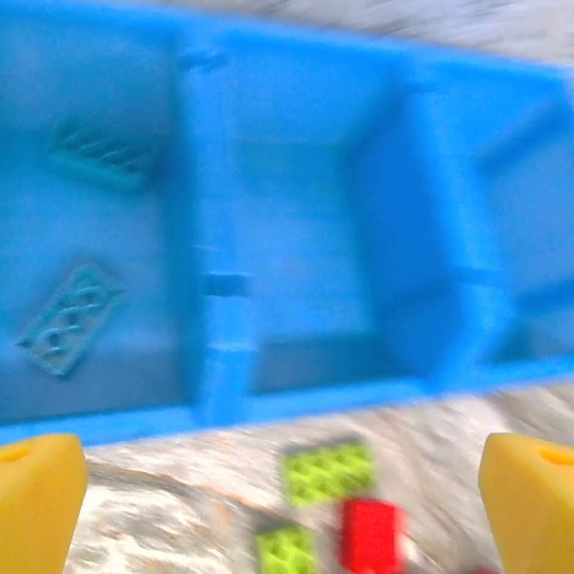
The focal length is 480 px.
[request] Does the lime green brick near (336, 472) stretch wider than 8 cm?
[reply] No
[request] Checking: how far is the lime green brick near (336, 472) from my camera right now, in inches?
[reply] Approximately 13.1 in
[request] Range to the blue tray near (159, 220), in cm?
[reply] Approximately 35.5 cm
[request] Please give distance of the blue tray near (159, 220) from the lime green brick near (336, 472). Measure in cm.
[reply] Approximately 21.9 cm
